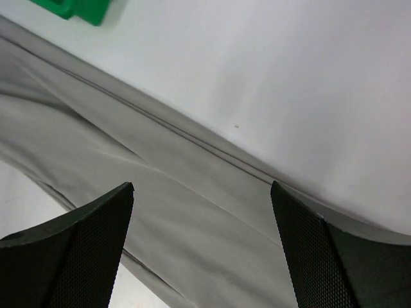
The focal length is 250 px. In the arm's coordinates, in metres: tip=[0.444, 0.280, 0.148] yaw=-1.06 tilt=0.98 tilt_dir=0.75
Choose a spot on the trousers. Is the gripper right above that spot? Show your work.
Trousers: at (161, 186)
Where the gripper would land: (242, 181)
Offset right in the image ≈ -0.100 m
Offset up in the image ≈ -0.007 m
Image right, in the arm's axes = (cos(yaw), sin(yaw)) = (cos(-1.06), sin(-1.06)) = (0.489, -0.872)
Image up, in the arm's axes = (-sin(yaw), cos(yaw)) = (0.872, 0.489)
Move = offset right · image right + offset up · image up = -0.100 · (0.489, -0.872) + (-0.007) · (0.872, 0.489) = (-0.055, 0.084) m
New position = tip + move = (0.444, 0.280) + (-0.055, 0.084) = (0.389, 0.364) m
Length of the move = √((-0.055)² + 0.084²) = 0.100 m
Lined up (within 0.02 m)? 0.100 ≥ 0.02, so no
